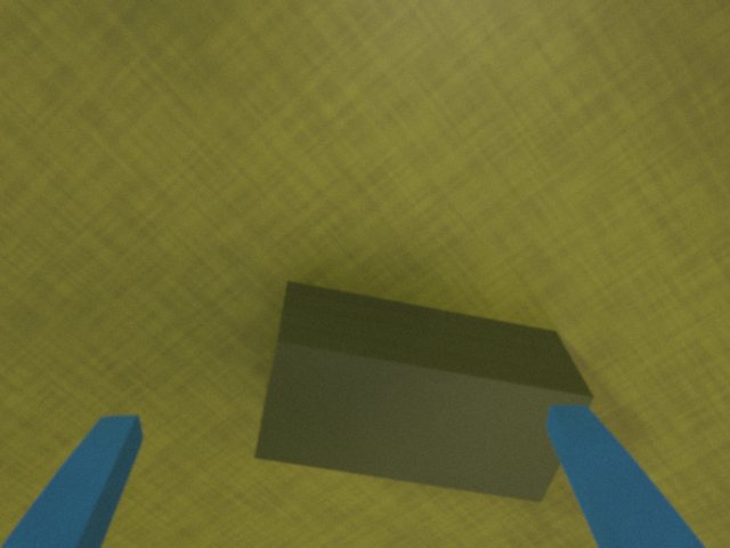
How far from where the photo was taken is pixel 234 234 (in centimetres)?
20.0

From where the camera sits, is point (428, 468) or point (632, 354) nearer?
point (428, 468)

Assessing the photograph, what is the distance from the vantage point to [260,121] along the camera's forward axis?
0.183 meters

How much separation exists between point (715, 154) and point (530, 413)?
0.321 ft

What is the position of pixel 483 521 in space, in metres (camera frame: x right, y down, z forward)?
(0.050, 0.105, 0.265)

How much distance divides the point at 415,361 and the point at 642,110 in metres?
0.101

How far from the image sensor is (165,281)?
0.207 m

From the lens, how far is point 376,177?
0.193 meters

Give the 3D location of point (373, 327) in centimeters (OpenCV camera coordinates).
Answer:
(0.3, 1.7, 19.5)

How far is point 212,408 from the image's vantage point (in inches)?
9.13

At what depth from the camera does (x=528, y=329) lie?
0.714 feet

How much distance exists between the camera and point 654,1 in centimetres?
17.3

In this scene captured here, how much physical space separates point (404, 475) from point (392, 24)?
0.452ft

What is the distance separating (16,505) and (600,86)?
0.270 meters

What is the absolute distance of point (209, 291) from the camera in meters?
0.209

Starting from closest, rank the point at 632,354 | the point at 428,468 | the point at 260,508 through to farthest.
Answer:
the point at 428,468 → the point at 632,354 → the point at 260,508

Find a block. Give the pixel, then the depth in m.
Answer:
[414, 394], 0.186 m

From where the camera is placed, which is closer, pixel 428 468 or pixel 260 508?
pixel 428 468
